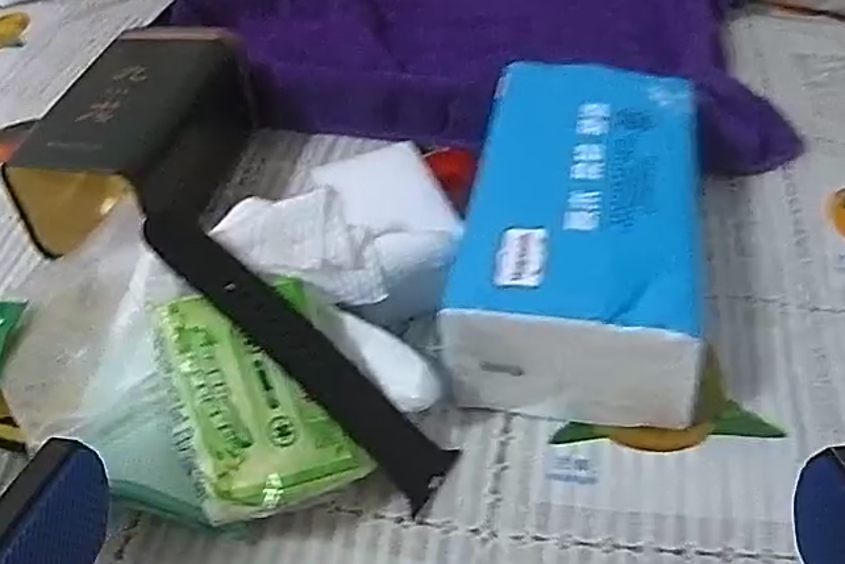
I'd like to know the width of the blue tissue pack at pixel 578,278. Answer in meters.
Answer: 0.085 m
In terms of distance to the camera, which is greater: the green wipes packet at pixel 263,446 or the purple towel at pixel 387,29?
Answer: the purple towel
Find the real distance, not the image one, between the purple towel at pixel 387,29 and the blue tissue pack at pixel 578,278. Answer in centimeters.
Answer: 28.9 cm
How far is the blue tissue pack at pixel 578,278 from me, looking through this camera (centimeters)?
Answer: 26.8 cm
